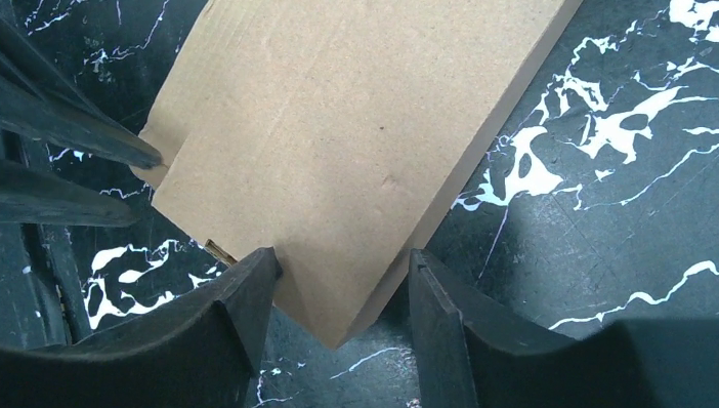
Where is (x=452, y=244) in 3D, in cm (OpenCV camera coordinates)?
(3.9, 1.7, 18.7)

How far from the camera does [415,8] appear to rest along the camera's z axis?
0.465 feet

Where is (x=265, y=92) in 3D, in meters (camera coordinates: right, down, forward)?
(-0.033, -0.039, 0.156)

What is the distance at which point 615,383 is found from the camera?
0.036 m

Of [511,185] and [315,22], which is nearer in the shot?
[315,22]

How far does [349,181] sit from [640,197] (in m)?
0.112

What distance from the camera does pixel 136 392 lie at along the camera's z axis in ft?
0.187

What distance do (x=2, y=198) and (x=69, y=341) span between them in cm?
16.3

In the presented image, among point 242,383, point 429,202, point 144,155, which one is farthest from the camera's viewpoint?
point 144,155

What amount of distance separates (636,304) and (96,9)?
306 millimetres

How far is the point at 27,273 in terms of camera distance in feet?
0.865

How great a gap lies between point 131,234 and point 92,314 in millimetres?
52

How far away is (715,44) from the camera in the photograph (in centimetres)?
16.1

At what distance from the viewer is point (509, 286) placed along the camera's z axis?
0.180 meters

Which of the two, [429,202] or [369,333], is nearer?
[429,202]

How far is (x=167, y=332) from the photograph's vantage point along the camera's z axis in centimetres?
7.6

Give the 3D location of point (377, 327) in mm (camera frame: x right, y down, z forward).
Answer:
(8, 54, 196)

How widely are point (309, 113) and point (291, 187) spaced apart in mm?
26

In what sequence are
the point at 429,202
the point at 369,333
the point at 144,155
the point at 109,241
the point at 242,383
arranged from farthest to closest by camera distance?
the point at 109,241 → the point at 369,333 → the point at 144,155 → the point at 429,202 → the point at 242,383

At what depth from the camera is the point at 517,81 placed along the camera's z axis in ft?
0.459

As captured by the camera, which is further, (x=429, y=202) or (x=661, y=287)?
(x=661, y=287)

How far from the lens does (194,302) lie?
94 mm

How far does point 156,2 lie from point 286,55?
13.1 cm
